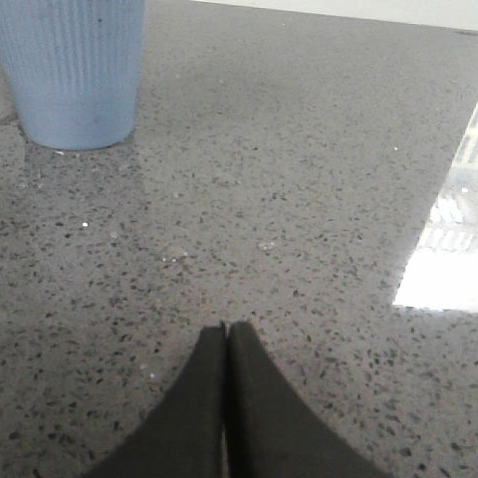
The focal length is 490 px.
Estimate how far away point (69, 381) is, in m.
0.15
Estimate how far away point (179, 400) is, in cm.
8.0
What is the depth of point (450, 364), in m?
0.17
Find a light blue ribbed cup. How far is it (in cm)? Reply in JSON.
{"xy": [64, 65], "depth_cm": 21.8}
